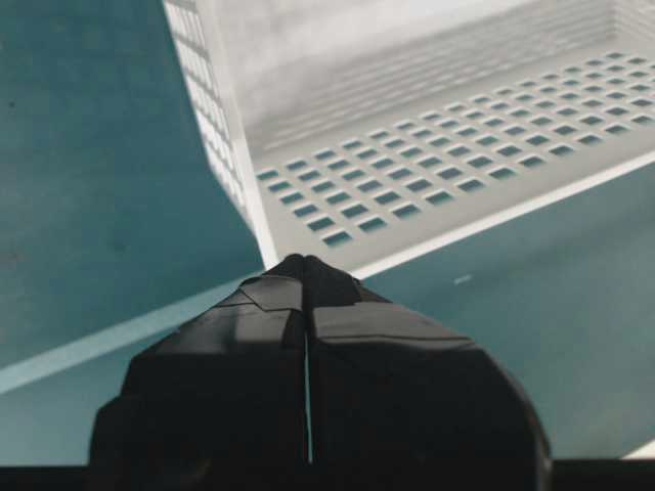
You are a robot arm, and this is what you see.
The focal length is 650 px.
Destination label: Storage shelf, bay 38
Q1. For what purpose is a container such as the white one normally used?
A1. Holding and organising small items

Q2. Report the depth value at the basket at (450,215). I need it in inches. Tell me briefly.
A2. Estimated at 9.7 inches.

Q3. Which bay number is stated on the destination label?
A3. Bay 38

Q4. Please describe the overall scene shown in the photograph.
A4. A white plastic basket with a perforated base and sides rests on a blue-green surface. The dark jaws of a gripper extend into the view from the bottom edge. A pale stripe crosses the surface on the left, and a tiny white mark or scrap is visible on the right.

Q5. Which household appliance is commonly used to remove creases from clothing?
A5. An iron

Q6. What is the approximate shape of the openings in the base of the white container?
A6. Square or four-sided

